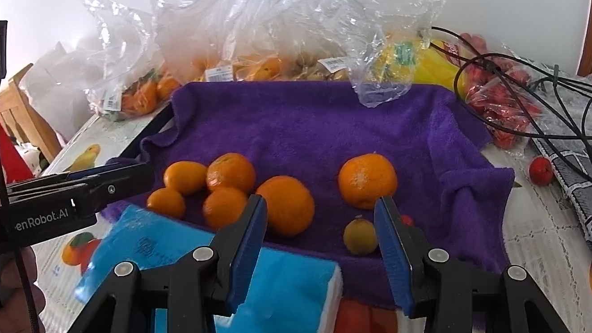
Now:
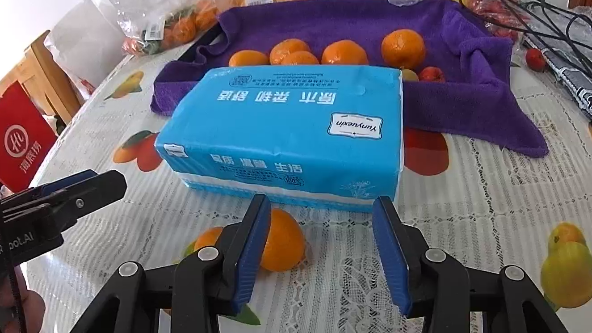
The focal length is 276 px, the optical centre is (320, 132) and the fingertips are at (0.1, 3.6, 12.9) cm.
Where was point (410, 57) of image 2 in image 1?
[373, 198]
